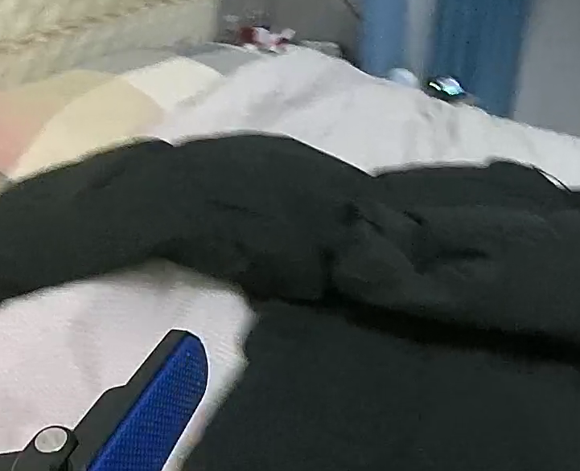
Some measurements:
Along the camera's viewing axis, the spot at pixel [55, 216] is 410 mm out.
From where the picture was taken, the spot at pixel [338, 120] is about 818 mm away.
Seen from the camera, the spot at pixel [121, 212] lies at a depth of 409 mm.
Taking depth into account, the spot at pixel [121, 212] and the spot at pixel [396, 31] are 1094 mm apart.
The camera sees the spot at pixel [396, 31] at a depth of 1261 mm.
The estimated depth of the spot at pixel [307, 92] from the camera is 838 mm.
Measured from the camera, the spot at pixel [413, 198] is 536 mm away.
